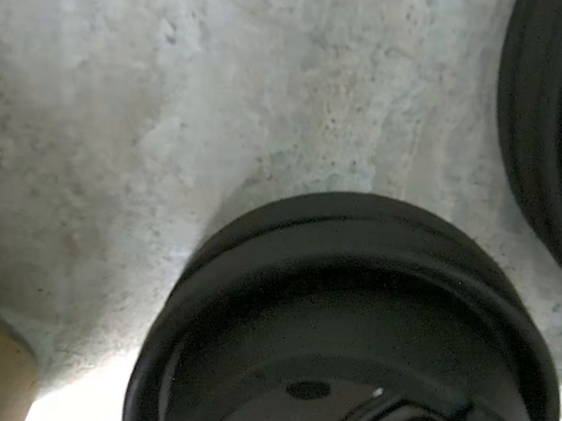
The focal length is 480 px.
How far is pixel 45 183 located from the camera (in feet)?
0.36

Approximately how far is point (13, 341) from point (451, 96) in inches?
4.53

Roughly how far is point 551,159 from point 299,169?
1.84 inches

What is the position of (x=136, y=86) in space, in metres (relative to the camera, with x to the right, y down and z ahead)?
(-0.027, -0.022, 0.098)

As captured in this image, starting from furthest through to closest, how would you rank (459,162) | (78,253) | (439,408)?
1. (78,253)
2. (459,162)
3. (439,408)

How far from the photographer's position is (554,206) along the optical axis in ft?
0.23

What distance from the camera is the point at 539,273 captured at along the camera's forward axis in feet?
0.31

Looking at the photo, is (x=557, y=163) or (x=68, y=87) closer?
(x=557, y=163)

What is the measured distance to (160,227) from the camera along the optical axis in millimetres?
108

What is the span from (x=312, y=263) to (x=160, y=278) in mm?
45

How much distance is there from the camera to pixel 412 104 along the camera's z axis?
89mm

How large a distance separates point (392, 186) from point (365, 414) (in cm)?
4.2

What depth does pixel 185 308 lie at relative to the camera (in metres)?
0.09

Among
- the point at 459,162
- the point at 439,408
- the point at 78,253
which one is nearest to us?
the point at 439,408

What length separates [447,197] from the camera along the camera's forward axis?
0.308 ft

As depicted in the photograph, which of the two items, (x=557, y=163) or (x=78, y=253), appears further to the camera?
(x=78, y=253)

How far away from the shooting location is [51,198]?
0.11 m

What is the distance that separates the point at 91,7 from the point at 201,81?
2.3 centimetres

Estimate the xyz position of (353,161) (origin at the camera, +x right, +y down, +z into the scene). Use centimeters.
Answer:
(1.5, -0.9, 9.5)

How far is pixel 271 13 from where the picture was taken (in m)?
0.09

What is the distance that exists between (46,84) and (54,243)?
0.109ft

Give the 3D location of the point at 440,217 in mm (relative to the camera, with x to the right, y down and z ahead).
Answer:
(33, 1, 95)
